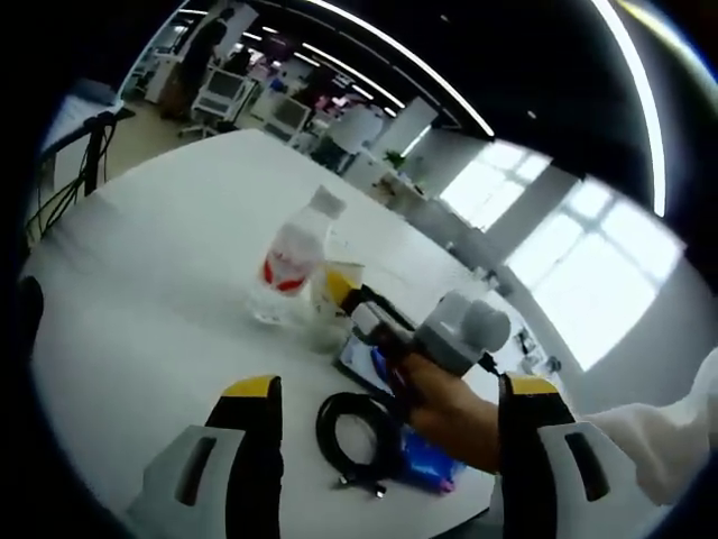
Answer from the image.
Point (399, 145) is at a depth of 5064mm.
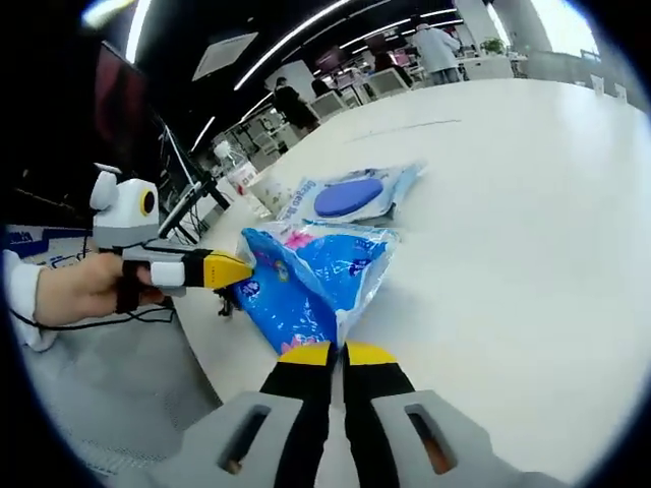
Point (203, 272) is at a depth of 156mm.
